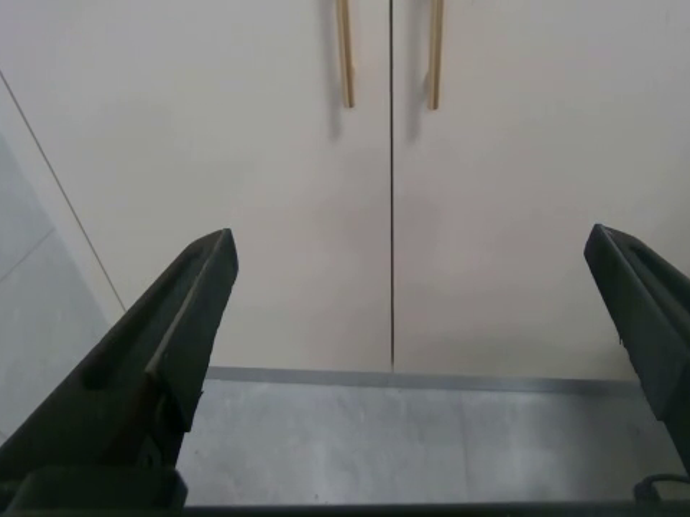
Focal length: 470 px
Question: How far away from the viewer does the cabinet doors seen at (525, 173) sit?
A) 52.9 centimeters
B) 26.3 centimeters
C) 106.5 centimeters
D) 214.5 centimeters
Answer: A

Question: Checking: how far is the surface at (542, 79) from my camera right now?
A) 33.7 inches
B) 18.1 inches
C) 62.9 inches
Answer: B

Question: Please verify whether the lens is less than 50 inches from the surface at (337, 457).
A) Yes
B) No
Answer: A

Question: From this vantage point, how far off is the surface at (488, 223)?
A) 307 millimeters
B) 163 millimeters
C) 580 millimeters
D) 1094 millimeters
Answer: C

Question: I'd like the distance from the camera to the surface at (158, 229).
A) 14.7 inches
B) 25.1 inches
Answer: B

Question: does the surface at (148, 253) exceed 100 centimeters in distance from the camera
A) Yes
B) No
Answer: B

